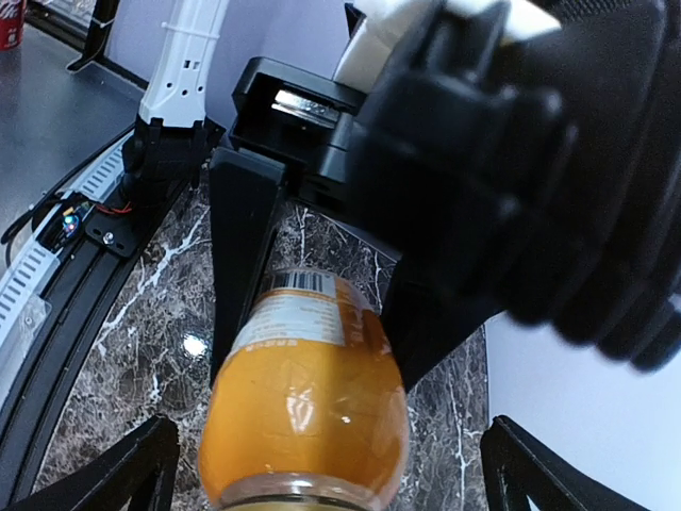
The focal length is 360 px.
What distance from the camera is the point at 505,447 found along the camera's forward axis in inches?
3.14

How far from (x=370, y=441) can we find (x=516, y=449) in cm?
3.8

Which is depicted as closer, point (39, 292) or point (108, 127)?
point (39, 292)

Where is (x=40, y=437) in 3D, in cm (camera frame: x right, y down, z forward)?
(-28.3, 17.6, 24.7)

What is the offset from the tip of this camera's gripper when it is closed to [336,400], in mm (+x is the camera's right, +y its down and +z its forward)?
(1, -20, -17)

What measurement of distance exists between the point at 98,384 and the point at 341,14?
0.541 m

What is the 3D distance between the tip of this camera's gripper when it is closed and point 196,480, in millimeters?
331

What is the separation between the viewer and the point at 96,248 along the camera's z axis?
375 mm

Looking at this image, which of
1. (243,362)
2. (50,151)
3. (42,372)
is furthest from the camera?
(50,151)

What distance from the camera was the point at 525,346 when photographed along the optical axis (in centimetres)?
71.5

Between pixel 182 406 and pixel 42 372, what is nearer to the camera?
pixel 42 372

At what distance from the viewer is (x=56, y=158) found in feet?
1.257

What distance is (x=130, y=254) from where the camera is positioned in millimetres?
395

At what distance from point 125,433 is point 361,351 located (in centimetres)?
34.5

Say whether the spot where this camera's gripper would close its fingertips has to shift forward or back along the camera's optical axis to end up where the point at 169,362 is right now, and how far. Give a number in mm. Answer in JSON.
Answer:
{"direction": "forward", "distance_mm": 279}

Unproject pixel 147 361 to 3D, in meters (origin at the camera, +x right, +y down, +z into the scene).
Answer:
(-0.202, 0.116, 0.357)

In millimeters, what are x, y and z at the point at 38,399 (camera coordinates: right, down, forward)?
(-291, 143, 263)

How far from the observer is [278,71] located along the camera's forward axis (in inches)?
3.44

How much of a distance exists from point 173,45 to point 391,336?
0.331 m

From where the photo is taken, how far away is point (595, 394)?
1.702 ft

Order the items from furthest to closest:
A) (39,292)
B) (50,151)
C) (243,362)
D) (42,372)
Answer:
1. (50,151)
2. (39,292)
3. (42,372)
4. (243,362)

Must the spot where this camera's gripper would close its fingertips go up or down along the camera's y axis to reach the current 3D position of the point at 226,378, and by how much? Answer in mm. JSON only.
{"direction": "up", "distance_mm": 22}

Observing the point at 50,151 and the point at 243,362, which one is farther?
the point at 50,151

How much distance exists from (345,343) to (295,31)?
0.501 meters

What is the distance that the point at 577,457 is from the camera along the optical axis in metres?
0.480

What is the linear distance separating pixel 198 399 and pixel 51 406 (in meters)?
0.166

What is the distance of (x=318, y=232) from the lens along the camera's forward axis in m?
0.621
